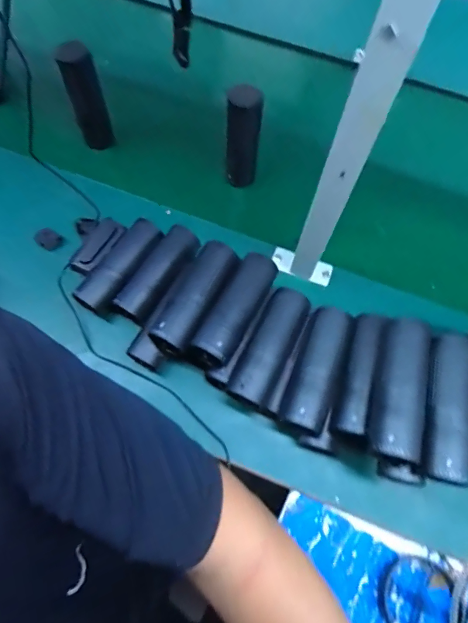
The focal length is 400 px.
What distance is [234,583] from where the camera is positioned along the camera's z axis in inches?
11.21

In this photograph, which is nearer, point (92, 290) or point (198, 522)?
point (198, 522)

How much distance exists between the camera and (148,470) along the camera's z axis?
300 millimetres

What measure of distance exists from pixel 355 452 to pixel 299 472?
81mm

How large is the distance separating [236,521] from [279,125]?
1.00 metres

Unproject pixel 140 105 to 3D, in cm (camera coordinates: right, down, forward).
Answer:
(-19.3, -42.7, 82.1)

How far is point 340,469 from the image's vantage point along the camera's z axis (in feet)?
1.78

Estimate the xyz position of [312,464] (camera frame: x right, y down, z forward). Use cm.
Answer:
(10.8, 21.2, 54.9)

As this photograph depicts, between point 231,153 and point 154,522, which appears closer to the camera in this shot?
point 154,522

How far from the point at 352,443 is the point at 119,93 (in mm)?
773

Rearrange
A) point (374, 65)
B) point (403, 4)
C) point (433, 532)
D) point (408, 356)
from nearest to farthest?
point (403, 4) < point (374, 65) < point (408, 356) < point (433, 532)

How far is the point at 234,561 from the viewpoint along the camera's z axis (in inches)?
11.21

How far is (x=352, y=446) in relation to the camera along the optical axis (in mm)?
547

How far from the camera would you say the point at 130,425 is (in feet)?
0.99

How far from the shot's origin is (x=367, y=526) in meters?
0.53

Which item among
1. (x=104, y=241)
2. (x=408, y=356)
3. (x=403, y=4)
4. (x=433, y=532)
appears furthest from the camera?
(x=104, y=241)

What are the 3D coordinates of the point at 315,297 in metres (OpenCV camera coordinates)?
(0.133, -0.022, 0.648)

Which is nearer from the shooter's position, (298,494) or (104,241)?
(298,494)

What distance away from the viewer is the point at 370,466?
1.780ft

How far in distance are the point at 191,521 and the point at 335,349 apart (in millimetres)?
302

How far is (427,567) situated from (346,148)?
1.735 feet

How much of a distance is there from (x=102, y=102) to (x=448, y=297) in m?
0.83

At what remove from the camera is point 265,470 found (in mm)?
544
